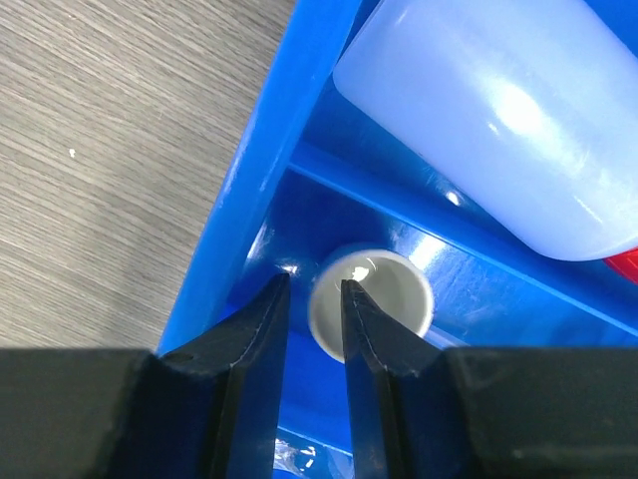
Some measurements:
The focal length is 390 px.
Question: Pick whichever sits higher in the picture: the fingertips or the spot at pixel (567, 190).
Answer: the spot at pixel (567, 190)

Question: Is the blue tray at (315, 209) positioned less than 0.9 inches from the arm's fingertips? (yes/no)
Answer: no

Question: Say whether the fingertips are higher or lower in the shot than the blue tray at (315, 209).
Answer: lower

